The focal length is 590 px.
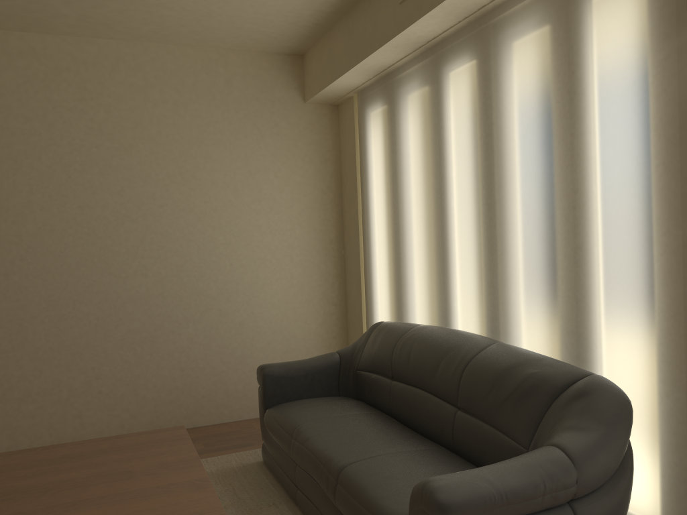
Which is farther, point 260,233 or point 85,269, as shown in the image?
point 260,233

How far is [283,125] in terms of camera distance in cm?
496

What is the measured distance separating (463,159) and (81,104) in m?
2.85

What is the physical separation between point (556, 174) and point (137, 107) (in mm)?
3212

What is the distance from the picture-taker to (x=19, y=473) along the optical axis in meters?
2.55

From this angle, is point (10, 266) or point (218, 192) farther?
point (218, 192)

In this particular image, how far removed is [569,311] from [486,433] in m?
0.66

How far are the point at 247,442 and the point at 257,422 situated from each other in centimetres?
46

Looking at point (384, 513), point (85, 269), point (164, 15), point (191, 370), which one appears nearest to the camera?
point (384, 513)

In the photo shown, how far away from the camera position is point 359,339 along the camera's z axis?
4030 millimetres

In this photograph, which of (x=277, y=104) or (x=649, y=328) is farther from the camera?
(x=277, y=104)

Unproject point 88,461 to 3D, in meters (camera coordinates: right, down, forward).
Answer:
(-1.15, 0.92, 2.67)

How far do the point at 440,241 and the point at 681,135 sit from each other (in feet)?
5.53

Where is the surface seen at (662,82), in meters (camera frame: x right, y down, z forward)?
(1.17, -0.64, 2.17)

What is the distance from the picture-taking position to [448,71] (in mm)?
3477

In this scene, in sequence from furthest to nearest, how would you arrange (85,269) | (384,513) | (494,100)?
(85,269) > (494,100) > (384,513)

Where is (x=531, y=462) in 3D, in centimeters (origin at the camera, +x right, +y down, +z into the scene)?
(63, 69, 200)

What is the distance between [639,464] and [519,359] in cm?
60

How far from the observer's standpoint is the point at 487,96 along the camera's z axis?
3146 millimetres

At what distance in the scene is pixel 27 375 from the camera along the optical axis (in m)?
4.26

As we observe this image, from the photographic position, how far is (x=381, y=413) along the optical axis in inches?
132

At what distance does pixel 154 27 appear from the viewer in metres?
4.23

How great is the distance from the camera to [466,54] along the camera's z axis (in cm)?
330
